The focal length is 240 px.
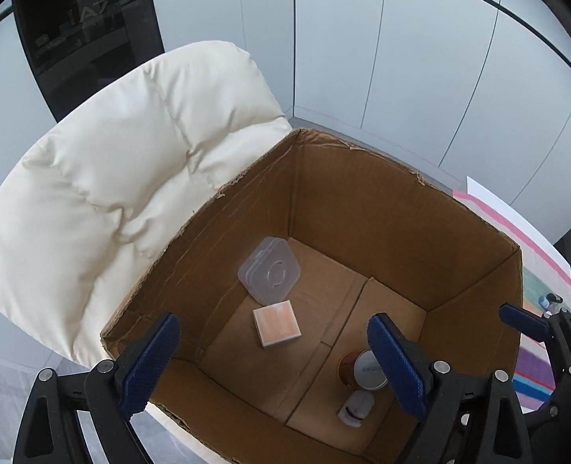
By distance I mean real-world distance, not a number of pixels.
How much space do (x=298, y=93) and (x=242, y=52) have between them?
1.097 m

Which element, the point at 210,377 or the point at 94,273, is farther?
the point at 210,377

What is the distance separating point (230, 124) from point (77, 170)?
23.3cm

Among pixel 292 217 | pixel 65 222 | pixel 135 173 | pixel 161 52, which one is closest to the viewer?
pixel 65 222

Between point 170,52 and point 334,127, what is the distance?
3.965ft

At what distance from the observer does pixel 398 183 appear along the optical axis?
0.776 ft

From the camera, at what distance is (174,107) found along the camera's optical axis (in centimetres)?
28.9

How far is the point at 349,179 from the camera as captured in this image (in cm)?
26.9

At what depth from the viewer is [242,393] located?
0.281 metres

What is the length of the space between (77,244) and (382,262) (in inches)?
15.77

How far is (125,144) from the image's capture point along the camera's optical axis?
24.2 cm

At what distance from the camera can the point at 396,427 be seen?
8.57 inches

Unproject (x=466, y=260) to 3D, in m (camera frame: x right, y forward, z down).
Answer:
(0.226, 0.241, 0.031)

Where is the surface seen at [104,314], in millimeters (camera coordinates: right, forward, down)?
(-204, 208, 90)

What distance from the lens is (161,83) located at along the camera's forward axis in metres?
0.262

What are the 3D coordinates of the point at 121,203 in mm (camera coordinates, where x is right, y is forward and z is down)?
(-206, 257, -40)

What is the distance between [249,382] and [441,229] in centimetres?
31.8

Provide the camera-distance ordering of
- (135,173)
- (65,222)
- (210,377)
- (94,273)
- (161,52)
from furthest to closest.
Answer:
1. (161,52)
2. (210,377)
3. (135,173)
4. (94,273)
5. (65,222)

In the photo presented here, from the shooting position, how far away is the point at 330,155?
0.850 ft

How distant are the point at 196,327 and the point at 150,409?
0.122 metres

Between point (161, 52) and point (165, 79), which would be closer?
point (165, 79)

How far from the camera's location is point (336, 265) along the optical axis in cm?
39.8

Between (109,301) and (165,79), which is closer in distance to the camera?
(109,301)
